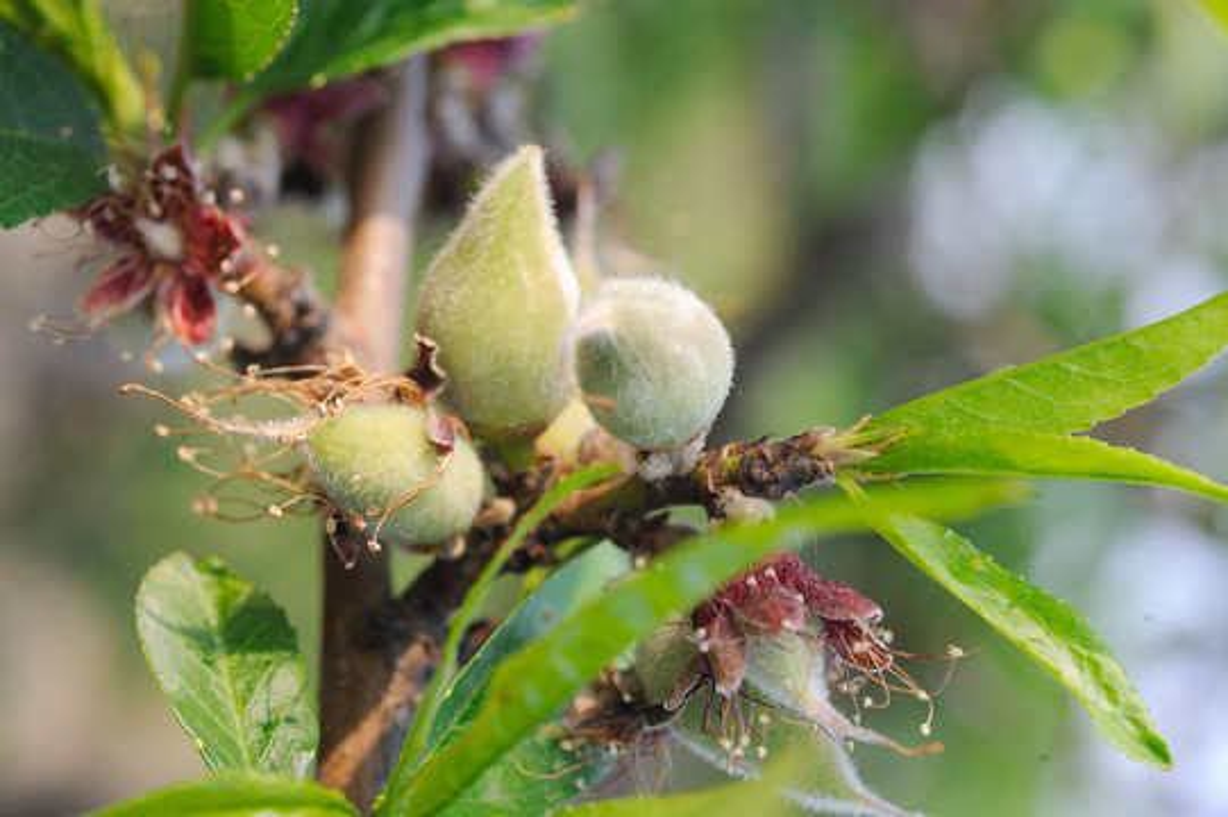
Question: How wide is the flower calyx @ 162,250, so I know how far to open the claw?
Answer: 0.5 inches

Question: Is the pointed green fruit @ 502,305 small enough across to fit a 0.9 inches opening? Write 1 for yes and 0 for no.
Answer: 1

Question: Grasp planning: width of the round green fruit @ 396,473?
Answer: 0.3 inches

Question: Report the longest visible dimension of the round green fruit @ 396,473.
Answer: 0.5 inches

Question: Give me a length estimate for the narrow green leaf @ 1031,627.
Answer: 1.0 inches

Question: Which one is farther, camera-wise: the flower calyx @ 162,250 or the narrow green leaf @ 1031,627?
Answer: the flower calyx

